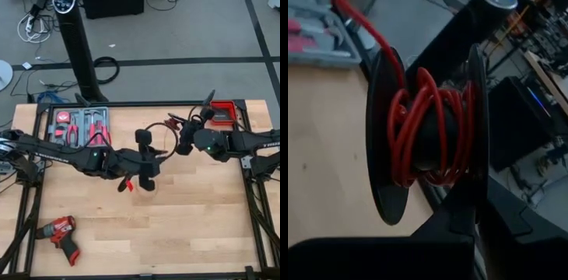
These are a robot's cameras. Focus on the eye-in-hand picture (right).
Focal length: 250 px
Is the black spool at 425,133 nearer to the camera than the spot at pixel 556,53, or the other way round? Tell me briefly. Going with the black spool at 425,133.
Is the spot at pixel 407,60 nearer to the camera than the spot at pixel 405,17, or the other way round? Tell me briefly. Going with the spot at pixel 407,60.
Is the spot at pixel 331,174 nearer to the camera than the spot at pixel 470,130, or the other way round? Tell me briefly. Going with the spot at pixel 470,130.
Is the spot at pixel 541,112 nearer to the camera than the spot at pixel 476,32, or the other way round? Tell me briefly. Going with the spot at pixel 476,32.
